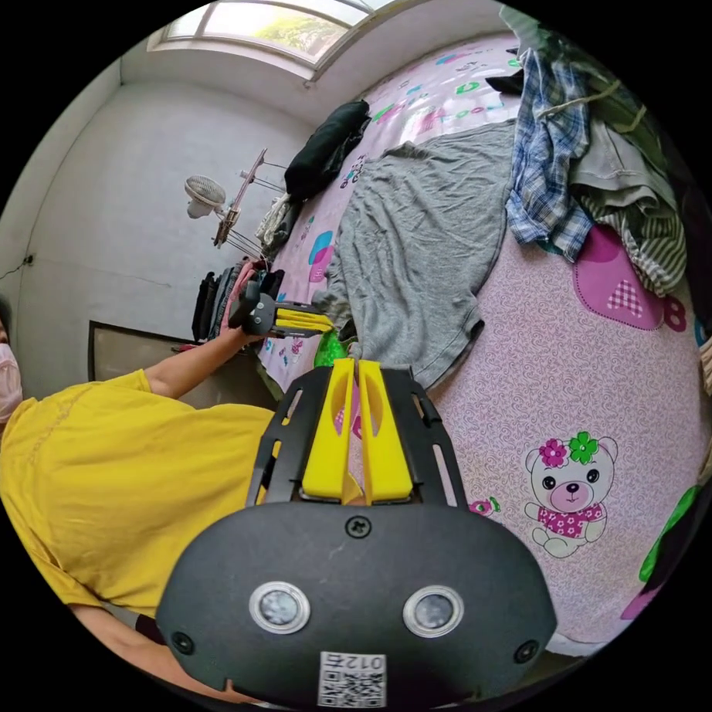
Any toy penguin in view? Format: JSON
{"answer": false}

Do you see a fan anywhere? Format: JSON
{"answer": true}

